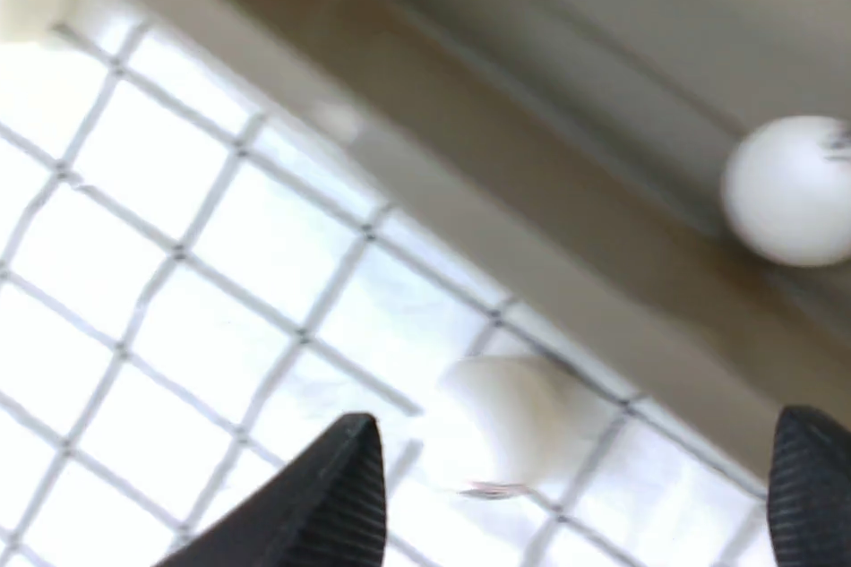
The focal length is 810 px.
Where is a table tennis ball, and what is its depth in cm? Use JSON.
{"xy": [810, 176], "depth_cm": 20.8}
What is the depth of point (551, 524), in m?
0.253
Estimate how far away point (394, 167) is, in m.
0.167
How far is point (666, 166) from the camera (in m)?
0.241
